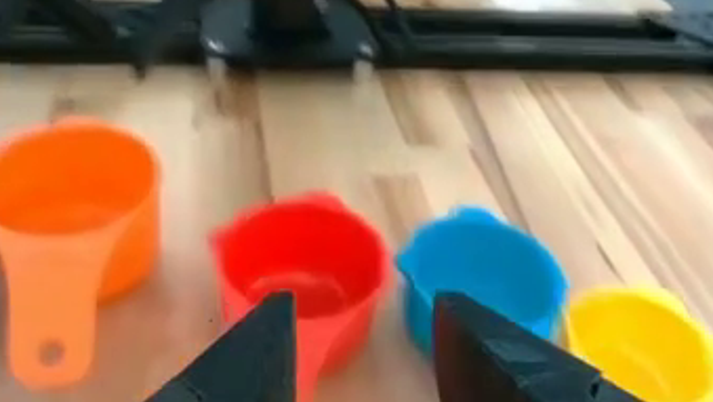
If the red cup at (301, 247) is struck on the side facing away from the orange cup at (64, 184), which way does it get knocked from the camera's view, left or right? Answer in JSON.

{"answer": "left"}

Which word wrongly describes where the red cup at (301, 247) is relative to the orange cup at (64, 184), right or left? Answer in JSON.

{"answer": "left"}

